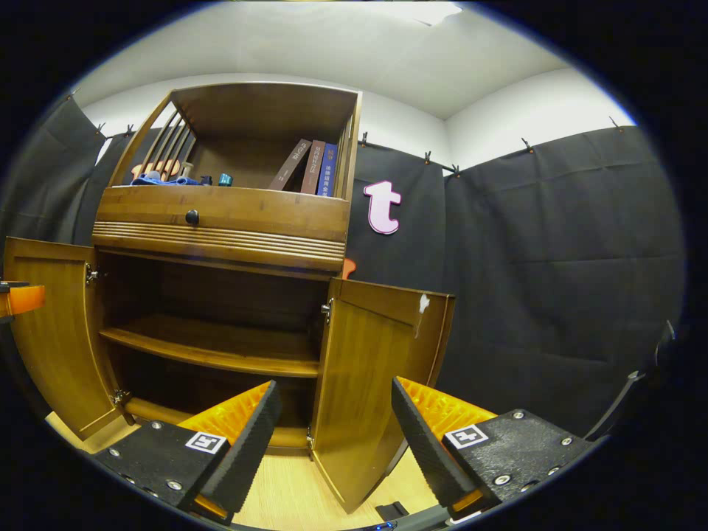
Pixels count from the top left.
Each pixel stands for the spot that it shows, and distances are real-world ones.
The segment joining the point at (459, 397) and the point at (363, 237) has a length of 99 centimeters.
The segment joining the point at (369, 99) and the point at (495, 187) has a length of 184 centimeters.
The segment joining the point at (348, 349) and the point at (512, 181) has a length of 115 centimeters.
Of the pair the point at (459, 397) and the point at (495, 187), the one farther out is the point at (495, 187).
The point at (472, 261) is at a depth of 108 centimeters.
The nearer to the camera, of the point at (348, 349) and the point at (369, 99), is the point at (348, 349).
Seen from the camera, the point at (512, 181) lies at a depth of 89 centimeters.
